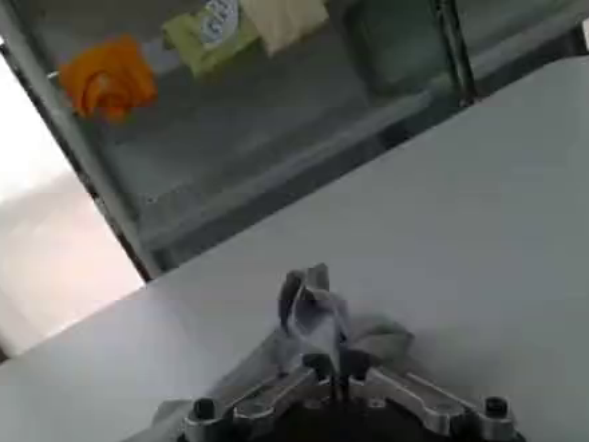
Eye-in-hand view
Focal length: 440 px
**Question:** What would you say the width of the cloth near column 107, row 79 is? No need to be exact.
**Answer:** Best guess: 18 cm.

